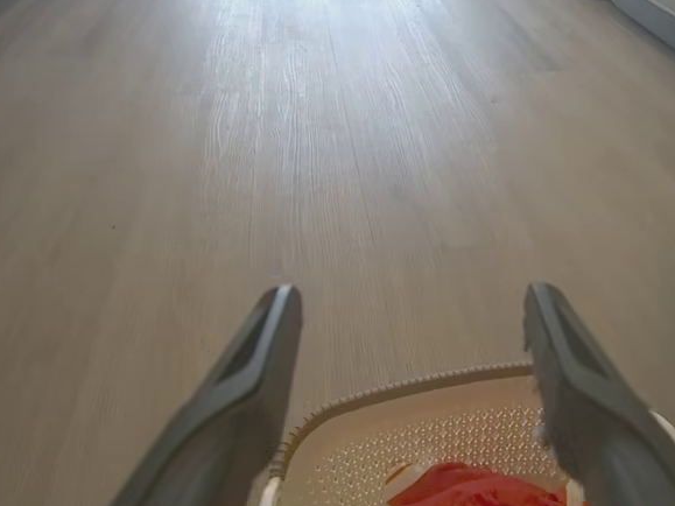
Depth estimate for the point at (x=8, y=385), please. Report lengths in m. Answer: About 0.72 m
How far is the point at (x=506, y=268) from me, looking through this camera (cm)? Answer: About 78 cm
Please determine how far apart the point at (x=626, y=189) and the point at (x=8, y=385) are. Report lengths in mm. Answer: About 903 mm
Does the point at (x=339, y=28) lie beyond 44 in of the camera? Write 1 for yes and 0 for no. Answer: 1
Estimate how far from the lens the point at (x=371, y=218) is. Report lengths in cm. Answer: About 89 cm
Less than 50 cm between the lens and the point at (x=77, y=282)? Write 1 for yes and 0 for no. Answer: 0
